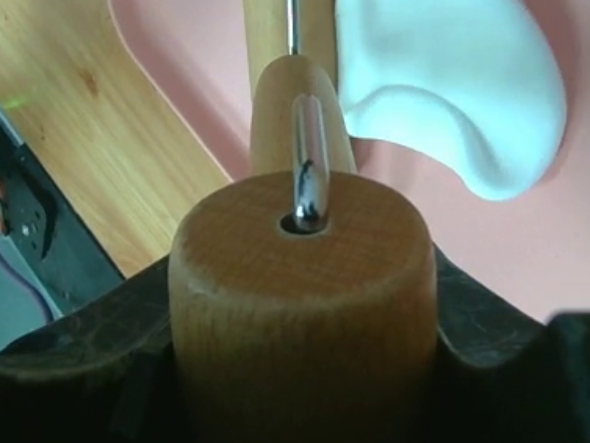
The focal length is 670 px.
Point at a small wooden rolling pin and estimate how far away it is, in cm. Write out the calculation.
Pixel: (302, 249)
Edges: (169, 277), (434, 277)
Span in pixels = 434 - 169 = 265 px
Physical span ≈ 3.0 cm
Depth = focal length · physical span / span in pixels = 670 · 3.0 / 265 = 7.6 cm
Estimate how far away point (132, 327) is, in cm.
7.9
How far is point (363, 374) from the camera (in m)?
0.070
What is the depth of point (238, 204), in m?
0.085
